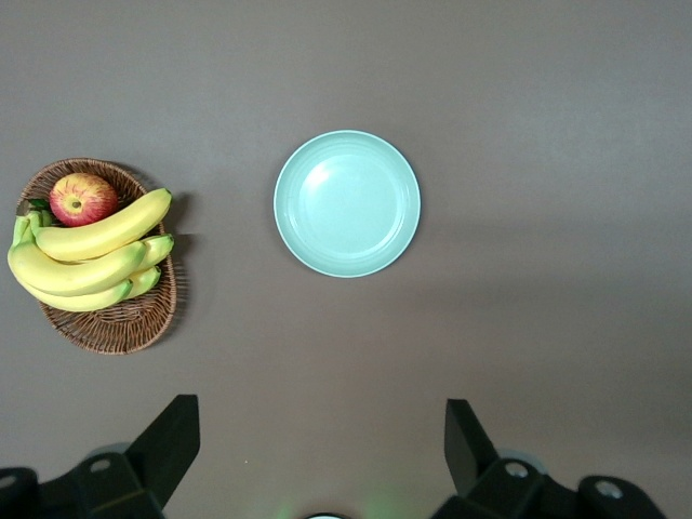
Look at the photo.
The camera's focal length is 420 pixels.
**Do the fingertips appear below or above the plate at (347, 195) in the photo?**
below

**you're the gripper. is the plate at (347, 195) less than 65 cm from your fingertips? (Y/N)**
Y

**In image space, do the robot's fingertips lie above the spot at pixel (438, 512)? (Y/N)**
Y

